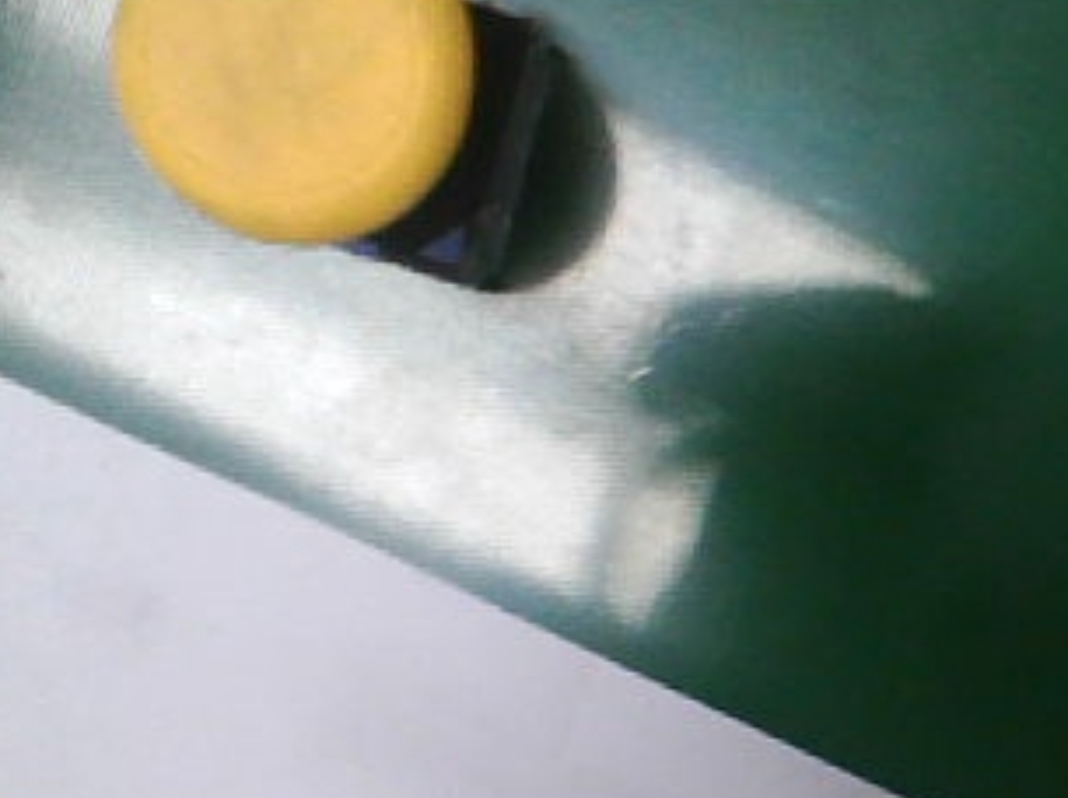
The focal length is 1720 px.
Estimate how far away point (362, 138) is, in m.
0.172
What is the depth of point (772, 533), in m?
0.250
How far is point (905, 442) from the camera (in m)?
0.247
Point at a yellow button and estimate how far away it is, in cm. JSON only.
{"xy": [288, 19], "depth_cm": 17.0}
